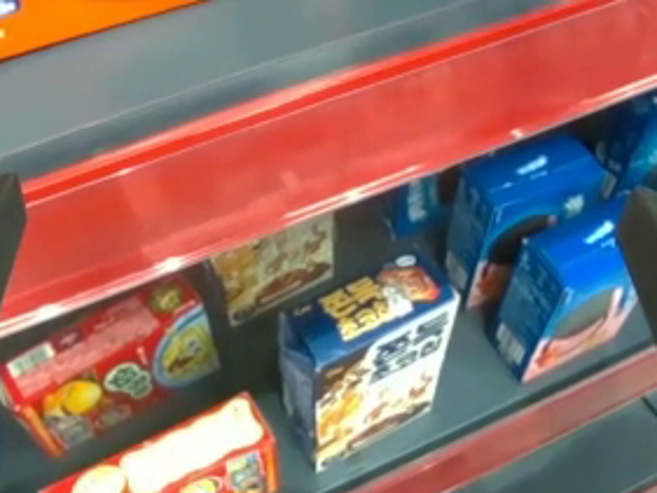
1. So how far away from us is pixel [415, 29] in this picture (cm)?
21.4 centimeters
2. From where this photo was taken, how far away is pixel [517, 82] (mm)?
239 millimeters
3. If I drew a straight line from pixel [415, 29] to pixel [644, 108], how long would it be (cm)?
41.4 centimeters
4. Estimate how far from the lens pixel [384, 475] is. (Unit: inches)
20.8 inches
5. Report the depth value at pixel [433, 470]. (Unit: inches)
21.2 inches
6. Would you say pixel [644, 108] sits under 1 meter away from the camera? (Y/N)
Y
